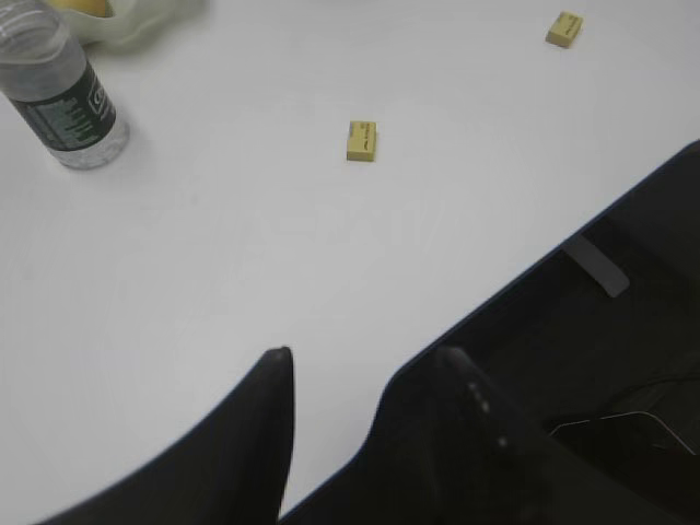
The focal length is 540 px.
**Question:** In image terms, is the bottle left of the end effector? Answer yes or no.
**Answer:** Yes

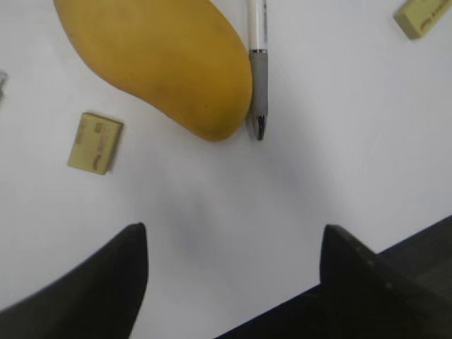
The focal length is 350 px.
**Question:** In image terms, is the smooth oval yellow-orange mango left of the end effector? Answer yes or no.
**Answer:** Yes

